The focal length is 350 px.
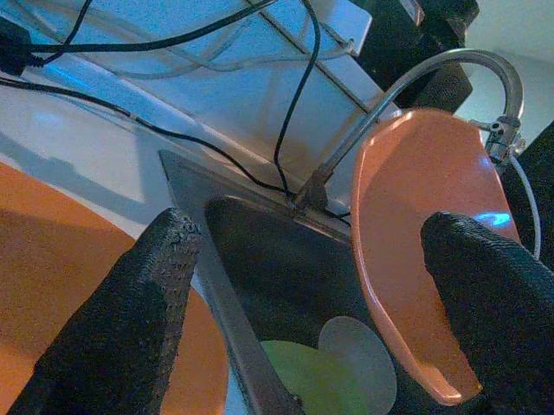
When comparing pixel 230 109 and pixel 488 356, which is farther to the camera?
pixel 230 109

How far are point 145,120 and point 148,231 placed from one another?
0.377 metres

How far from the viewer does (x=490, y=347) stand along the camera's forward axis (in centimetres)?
7.2

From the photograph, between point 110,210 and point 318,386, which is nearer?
point 110,210

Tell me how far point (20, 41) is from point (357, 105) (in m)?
0.433

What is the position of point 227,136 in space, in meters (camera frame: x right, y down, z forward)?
(-0.075, -0.103, 0.496)

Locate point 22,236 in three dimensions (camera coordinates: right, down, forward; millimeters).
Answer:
(-117, 13, 158)

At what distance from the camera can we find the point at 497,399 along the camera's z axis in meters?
0.069

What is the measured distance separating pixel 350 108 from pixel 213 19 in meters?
0.252

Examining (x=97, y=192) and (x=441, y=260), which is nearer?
(x=441, y=260)

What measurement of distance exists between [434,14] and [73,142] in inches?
26.20

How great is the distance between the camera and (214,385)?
16.7 cm

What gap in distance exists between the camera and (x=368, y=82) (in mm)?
516

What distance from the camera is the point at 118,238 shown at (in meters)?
0.182

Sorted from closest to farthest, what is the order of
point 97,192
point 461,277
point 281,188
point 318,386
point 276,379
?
point 461,277 < point 276,379 < point 97,192 < point 318,386 < point 281,188

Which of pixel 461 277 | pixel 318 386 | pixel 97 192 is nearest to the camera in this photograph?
pixel 461 277

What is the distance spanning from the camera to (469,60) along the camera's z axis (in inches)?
17.84

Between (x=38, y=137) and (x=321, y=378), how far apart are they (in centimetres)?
43.1

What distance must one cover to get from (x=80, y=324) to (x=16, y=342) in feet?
0.351

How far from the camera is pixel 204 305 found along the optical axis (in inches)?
7.85

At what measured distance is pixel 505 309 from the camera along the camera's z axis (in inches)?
2.71

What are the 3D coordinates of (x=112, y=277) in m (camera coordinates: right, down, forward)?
(-0.033, 0.014, 0.069)

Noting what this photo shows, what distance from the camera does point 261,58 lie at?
0.450 m
